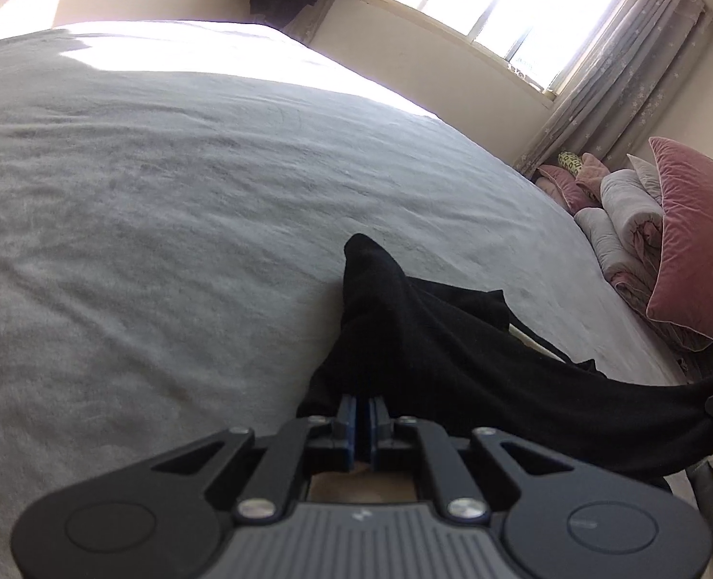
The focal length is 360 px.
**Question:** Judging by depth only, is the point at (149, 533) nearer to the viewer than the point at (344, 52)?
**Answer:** yes

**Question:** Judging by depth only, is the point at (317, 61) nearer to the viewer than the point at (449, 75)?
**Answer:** yes

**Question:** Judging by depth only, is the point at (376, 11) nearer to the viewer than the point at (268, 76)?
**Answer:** no

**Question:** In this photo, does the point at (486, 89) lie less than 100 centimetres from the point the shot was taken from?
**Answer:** no

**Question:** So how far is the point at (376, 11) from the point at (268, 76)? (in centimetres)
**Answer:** 195 centimetres

